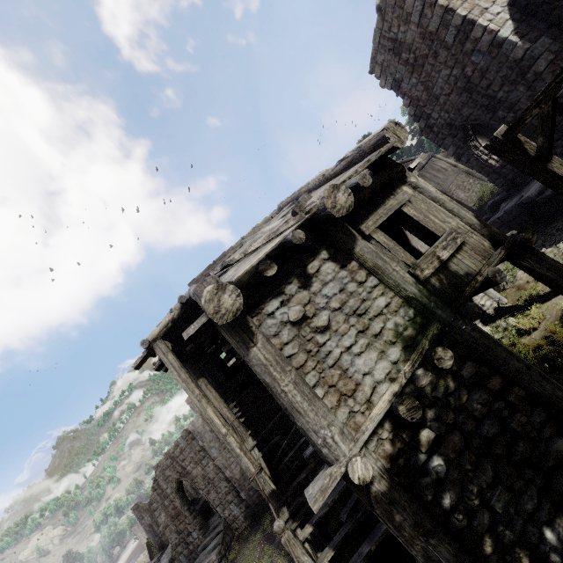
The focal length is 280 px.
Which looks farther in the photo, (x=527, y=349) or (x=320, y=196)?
(x=527, y=349)

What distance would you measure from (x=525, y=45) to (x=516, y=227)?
6.83 meters

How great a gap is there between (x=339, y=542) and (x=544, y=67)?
15.6 m

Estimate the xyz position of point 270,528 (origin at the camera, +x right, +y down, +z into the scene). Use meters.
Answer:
(-0.63, 14.15, 16.14)

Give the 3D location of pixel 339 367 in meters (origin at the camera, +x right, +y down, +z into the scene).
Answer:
(0.89, 1.33, 4.35)

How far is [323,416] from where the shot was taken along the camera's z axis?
3.96 metres

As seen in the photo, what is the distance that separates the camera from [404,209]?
18.6 feet

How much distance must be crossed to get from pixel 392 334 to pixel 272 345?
196 cm

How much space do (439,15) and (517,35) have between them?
9.35 ft

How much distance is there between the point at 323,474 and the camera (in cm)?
391

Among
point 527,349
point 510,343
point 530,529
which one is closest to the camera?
point 530,529

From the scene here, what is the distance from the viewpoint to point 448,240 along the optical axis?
17.4 ft

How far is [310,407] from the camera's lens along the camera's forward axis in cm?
400

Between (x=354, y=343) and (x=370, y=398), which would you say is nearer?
(x=370, y=398)

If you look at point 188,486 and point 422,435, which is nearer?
point 422,435

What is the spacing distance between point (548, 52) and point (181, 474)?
95.2 ft

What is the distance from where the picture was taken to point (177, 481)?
20.4 m

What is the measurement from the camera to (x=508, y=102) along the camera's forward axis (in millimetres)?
11289

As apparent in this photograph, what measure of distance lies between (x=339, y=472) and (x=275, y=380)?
1.42 metres

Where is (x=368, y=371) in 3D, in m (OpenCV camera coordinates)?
(1.33, 1.38, 4.32)

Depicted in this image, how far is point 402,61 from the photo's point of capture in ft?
43.4

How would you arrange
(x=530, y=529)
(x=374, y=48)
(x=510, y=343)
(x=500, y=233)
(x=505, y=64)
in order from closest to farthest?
(x=530, y=529)
(x=500, y=233)
(x=510, y=343)
(x=505, y=64)
(x=374, y=48)

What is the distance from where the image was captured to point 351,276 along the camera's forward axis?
16.4 feet
